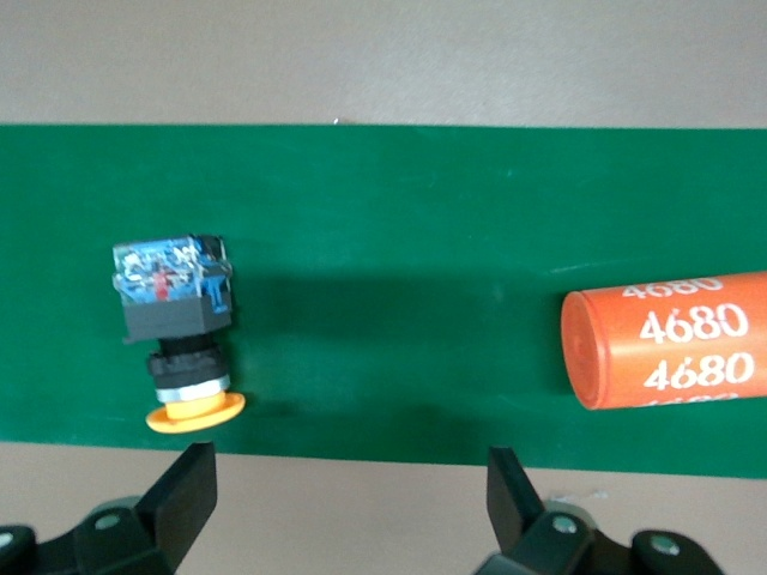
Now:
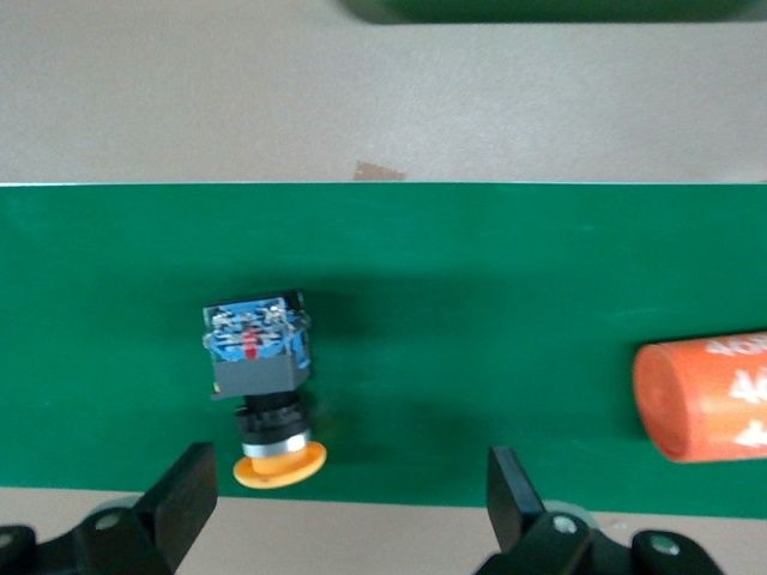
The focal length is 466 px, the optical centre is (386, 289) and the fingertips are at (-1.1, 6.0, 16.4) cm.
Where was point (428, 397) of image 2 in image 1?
[357, 348]
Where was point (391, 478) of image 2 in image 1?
[317, 431]
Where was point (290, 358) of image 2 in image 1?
[200, 300]
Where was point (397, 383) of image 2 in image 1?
[324, 334]
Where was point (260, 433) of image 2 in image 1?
[171, 376]
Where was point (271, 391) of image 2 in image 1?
[183, 334]
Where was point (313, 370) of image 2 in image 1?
[236, 320]
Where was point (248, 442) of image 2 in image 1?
[160, 387]
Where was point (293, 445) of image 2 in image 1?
[206, 390]
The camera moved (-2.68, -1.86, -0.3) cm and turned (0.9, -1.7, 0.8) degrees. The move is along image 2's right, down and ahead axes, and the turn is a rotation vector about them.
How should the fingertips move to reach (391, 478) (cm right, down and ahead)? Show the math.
In image 1: (317, 431)
Lens distortion: small
Corrected for the turn = (317, 431) rotated by (-0.9, 1.7, -0.8) degrees = (333, 439)
Disparity in x = 333 − 391 = -58 px
Pixels from centre = 333 − 386 = -53 px
Depth = (focal length × move right − pixels from centre × move ahead) ÷ disparity = (466 × (-2.68) − (-53) × (-0.3)) ÷ (-58) = (-1248.88 − 15.9) ÷ (-58) = -1264.78 ÷ (-58) = 21.8 cm
Right of the camera = (x − centre x) × depth ÷ focal length = (391 − 386) × 21.8 ÷ 466 = 0.2 cm
Down from the camera = (y − centre y) × depth ÷ focal length = (478 − 289) × 21.8 ÷ 466 = 8.8 cm
Offset = (right, down, depth) − fingertips = (0.2, 8.8, 21.8) − (-1.1, 6.0, 16.4) = (1.3, 2.8, 5.4) cm
If I closed now, would that point be between the fingertips? no
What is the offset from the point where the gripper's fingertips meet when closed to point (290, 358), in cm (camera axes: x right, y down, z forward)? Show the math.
In image 1: (200, 300)
Lens distortion: small
Corrected for the turn = (200, 300) rotated by (-0.9, 1.7, -0.8) degrees = (216, 310)
Disparity in x = 216 − 290 = -74 px
Pixels from centre = 216 − 386 = -170 px
Depth = (focal length × move right − pixels from centre × move ahead) ÷ disparity = (466 × (-2.68) − (-170) × (-0.3)) ÷ (-74) = (-1248.88 − 51) ÷ (-74) = -1299.88 ÷ (-74) = 17.6 cm
Right of the camera = (x − centre x) × depth ÷ focal length = (290 − 386) × 17.6 ÷ 466 = -3.6 cm
Down from the camera = (y − centre y) × depth ÷ focal length = (358 − 289) × 17.6 ÷ 466 = 2.6 cm
Offset = (right, down, depth) − fingertips = (-3.6, 2.6, 17.6) − (-1.1, 6.0, 16.4) = (-2.5, -3.4, 1.2) cm
If I closed now, would that point be between the fingertips? no
